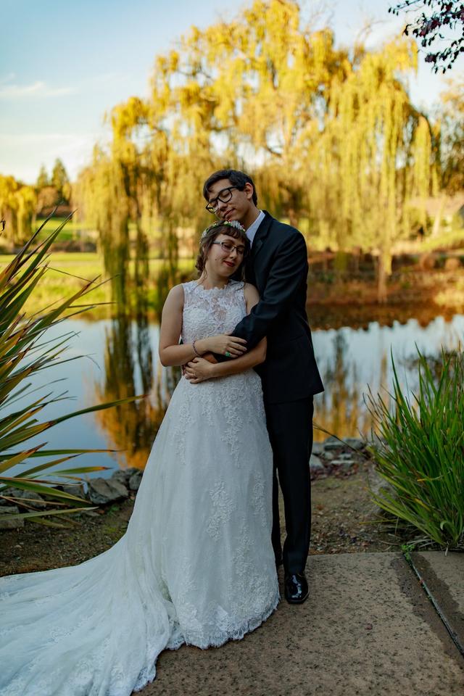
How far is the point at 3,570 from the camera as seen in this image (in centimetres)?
314

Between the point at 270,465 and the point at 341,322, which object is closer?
the point at 270,465

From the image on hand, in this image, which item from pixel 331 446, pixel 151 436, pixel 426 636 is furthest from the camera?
pixel 151 436

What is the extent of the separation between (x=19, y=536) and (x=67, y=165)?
7543mm

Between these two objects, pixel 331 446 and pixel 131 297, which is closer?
pixel 331 446

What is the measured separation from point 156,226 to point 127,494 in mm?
6020

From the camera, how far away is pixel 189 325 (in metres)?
2.39

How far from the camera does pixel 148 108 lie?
10.3 m

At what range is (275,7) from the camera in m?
10.8

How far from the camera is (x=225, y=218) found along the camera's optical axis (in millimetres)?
2488

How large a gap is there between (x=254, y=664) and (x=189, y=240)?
319 inches

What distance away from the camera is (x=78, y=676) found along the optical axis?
196cm

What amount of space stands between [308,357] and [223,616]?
39.5 inches

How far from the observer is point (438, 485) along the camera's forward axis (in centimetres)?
295

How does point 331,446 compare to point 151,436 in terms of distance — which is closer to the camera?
point 331,446

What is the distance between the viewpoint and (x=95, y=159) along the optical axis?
955cm

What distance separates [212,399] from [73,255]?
8.47 m

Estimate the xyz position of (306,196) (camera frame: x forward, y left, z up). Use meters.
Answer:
(9.73, -1.14, 2.31)

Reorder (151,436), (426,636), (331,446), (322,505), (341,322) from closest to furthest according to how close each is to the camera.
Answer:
(426,636) → (322,505) → (331,446) → (151,436) → (341,322)

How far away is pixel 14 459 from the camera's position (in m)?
2.29

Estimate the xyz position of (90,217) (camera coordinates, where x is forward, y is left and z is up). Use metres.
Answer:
(9.49, 2.10, 1.94)

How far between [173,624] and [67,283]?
852cm

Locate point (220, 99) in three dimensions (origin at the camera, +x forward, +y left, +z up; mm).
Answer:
(10430, 196, 4066)
